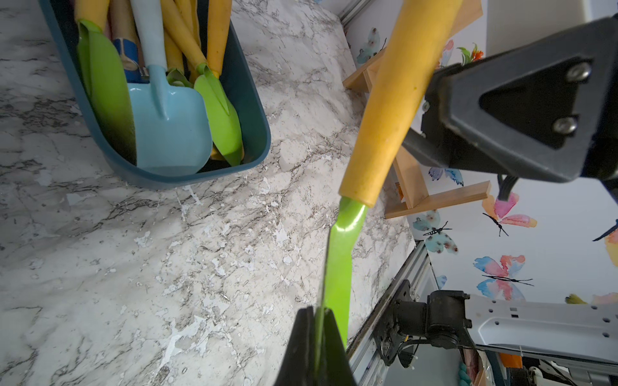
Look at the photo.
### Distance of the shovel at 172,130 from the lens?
8.2 in.

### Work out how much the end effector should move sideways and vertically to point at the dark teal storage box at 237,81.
3.8 in to the left, 3.4 in up.

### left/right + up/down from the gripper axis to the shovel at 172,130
5.2 in to the left, 1.9 in up.

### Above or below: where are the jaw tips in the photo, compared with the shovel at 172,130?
Below.

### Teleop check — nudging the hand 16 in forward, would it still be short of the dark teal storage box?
No.

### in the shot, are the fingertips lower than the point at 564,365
No.

